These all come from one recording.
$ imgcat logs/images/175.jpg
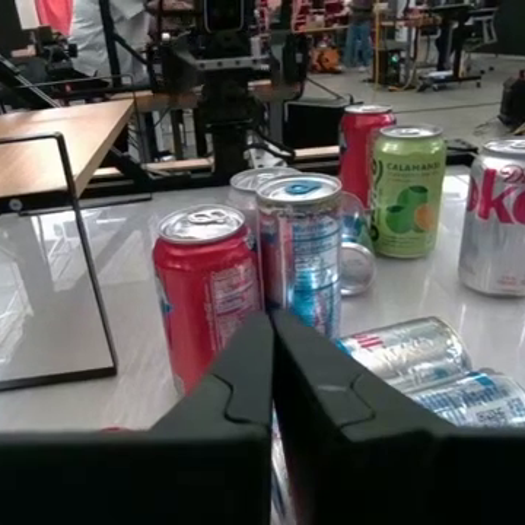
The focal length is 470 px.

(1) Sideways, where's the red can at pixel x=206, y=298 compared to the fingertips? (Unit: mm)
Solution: Left: 21 mm
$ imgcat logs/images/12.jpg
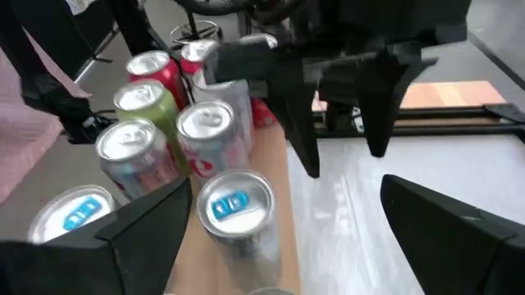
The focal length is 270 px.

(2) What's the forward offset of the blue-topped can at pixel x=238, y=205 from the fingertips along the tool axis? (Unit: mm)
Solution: About 58 mm
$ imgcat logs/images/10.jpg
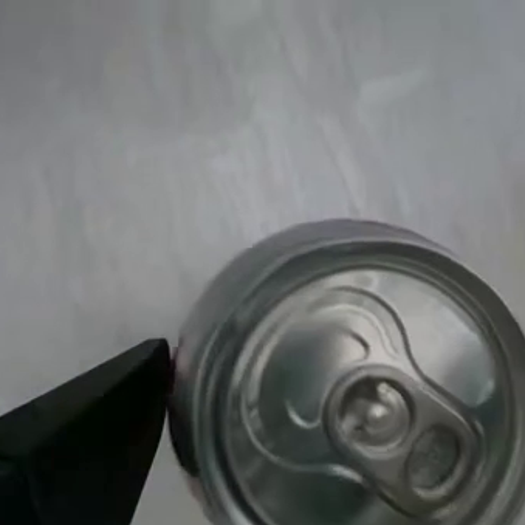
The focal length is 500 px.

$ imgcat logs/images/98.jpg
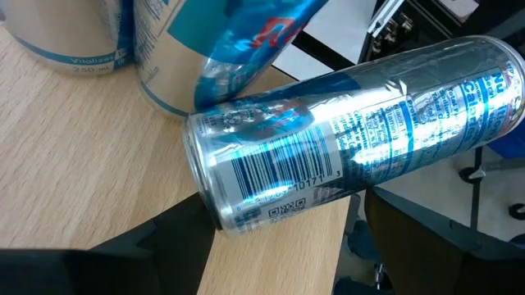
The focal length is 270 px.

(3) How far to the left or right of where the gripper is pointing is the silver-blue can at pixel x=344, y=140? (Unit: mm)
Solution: Right: 16 mm
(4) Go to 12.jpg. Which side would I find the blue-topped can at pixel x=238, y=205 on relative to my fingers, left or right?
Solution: Left
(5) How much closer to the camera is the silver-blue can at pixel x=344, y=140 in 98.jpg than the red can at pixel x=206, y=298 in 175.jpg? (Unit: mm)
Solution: 182 mm
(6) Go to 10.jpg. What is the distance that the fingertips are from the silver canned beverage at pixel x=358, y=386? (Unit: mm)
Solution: About 29 mm
